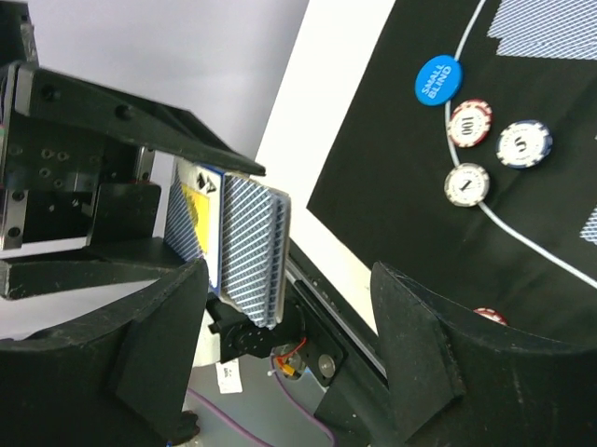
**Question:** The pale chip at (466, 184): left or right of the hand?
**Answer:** right

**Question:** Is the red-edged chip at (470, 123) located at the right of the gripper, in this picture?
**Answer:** Yes.

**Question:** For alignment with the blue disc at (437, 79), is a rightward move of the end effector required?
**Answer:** Yes.

